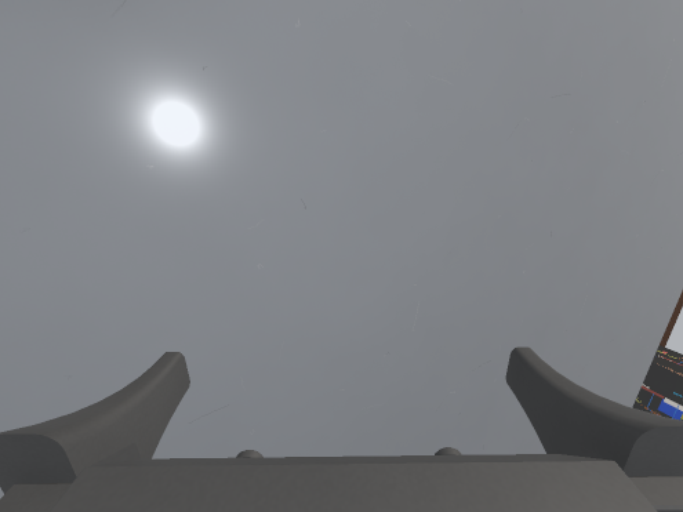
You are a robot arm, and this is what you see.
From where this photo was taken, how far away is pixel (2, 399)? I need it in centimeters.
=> about 12.8 cm
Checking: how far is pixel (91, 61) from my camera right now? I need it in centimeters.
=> about 11.0 cm
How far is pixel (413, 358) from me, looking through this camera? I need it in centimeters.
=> about 22.3 cm
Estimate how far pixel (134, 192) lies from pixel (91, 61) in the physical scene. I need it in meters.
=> about 0.046 m
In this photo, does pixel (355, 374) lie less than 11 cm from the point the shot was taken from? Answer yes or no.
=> no
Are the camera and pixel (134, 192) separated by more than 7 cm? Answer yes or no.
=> yes
